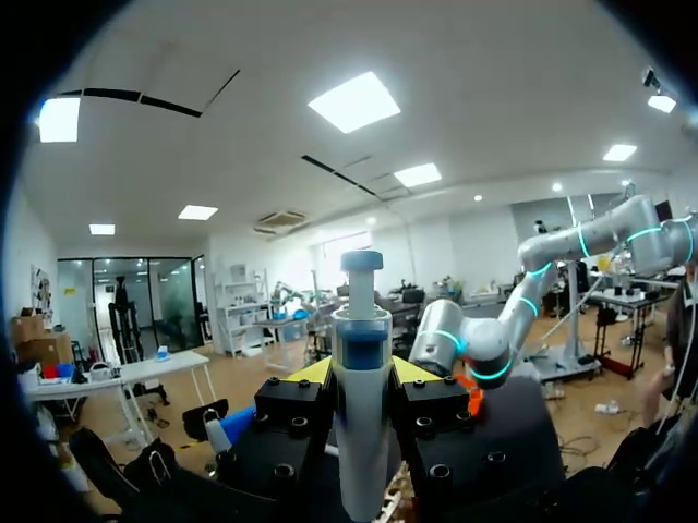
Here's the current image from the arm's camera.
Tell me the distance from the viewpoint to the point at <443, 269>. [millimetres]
5146 millimetres, roughly.
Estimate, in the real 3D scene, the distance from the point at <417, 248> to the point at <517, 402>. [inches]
About 199.9 inches.
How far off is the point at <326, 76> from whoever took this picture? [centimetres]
That's 120.3 centimetres.
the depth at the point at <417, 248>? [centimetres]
The camera is 543.4 centimetres from the point at <417, 248>.
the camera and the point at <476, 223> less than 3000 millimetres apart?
no
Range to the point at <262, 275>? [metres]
Its depth is about 5.127 metres.
